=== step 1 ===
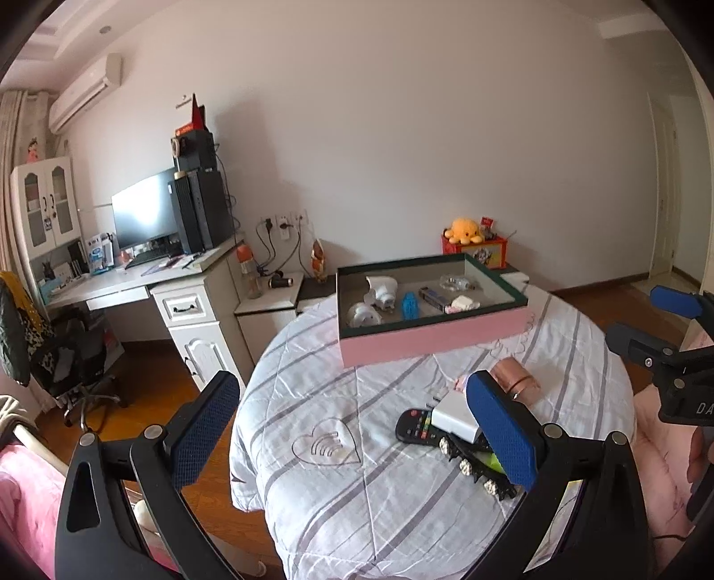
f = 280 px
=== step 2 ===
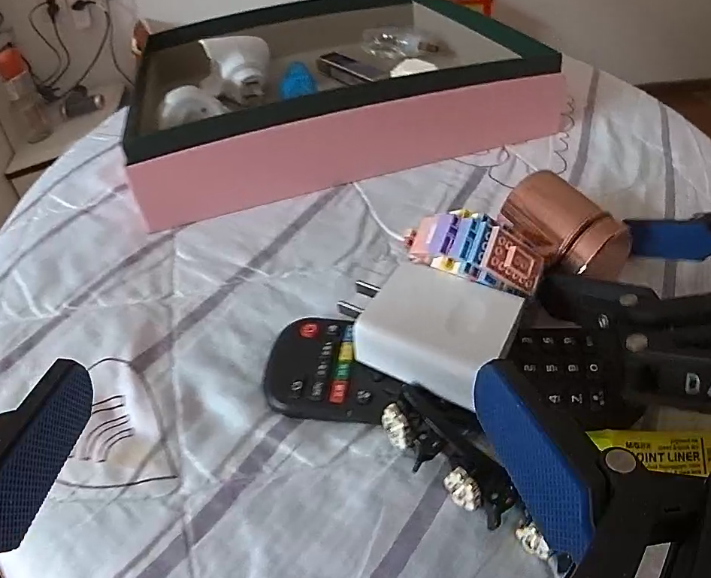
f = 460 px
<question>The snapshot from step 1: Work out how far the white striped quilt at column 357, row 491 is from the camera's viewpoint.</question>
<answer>19.1 cm</answer>
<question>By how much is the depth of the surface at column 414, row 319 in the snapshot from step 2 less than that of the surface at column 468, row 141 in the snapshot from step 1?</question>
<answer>108.3 cm</answer>
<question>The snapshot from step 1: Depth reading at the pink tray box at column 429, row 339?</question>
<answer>34.3 cm</answer>
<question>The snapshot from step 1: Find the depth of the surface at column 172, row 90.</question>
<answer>101.7 cm</answer>
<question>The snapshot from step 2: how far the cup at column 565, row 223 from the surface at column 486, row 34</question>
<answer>22.1 cm</answer>
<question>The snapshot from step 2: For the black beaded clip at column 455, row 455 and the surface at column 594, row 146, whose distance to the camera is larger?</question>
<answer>The surface at column 594, row 146</answer>
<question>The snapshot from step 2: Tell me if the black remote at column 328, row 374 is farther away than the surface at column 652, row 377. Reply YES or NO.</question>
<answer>YES</answer>
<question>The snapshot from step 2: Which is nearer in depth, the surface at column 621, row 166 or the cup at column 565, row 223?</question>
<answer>The cup at column 565, row 223</answer>
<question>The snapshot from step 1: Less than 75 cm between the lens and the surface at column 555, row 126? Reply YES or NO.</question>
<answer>NO</answer>
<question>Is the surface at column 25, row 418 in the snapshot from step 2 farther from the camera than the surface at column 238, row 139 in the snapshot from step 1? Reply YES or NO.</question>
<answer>NO</answer>
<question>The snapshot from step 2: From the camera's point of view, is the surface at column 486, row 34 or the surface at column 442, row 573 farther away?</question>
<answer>The surface at column 486, row 34</answer>
